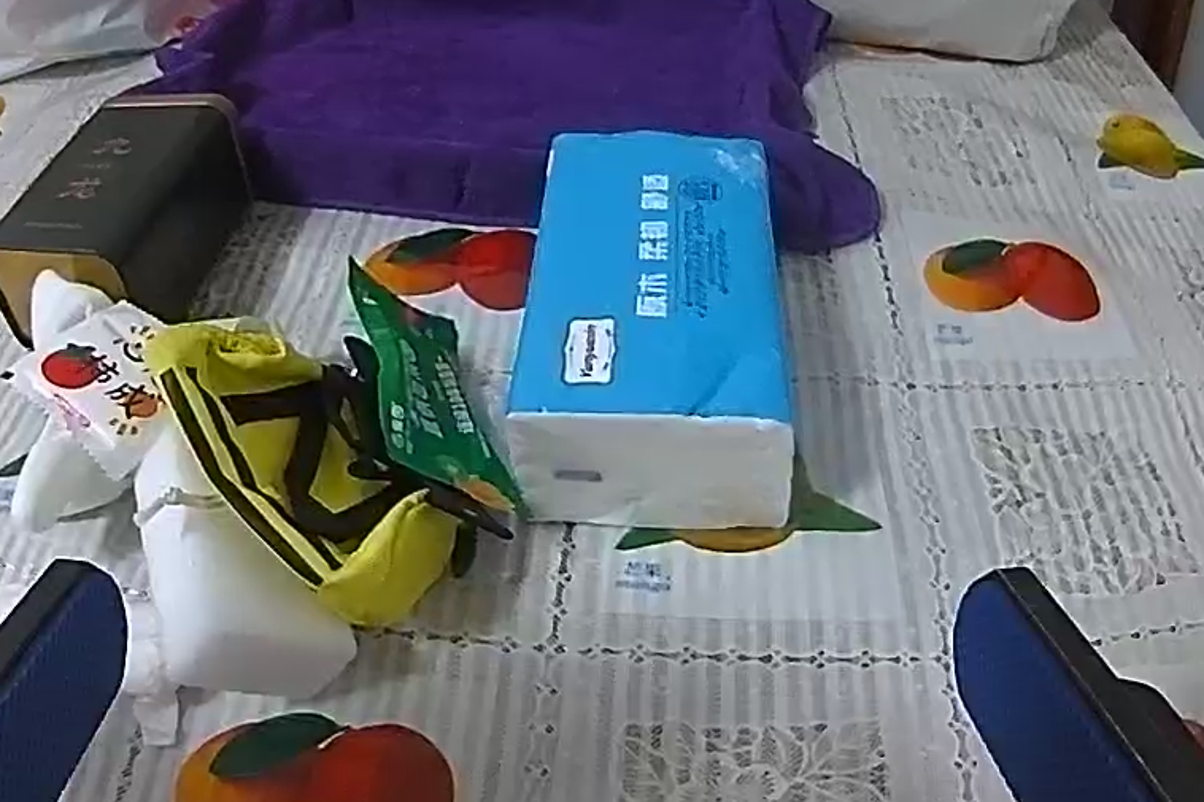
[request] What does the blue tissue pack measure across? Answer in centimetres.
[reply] 8.4
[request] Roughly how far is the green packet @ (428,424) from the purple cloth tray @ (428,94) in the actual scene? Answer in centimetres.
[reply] 26.8
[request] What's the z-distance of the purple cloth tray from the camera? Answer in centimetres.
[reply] 53.9
